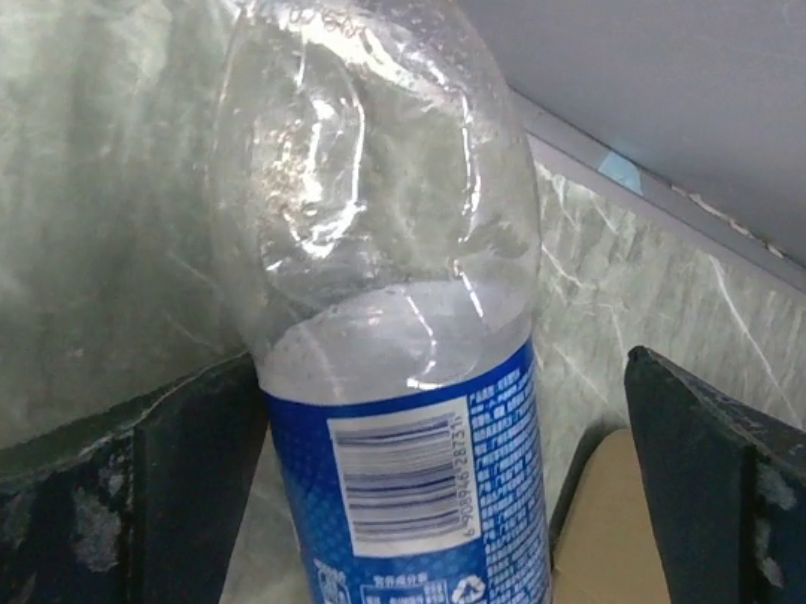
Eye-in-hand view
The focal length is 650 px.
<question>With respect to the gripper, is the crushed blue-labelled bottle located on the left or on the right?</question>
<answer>Left</answer>
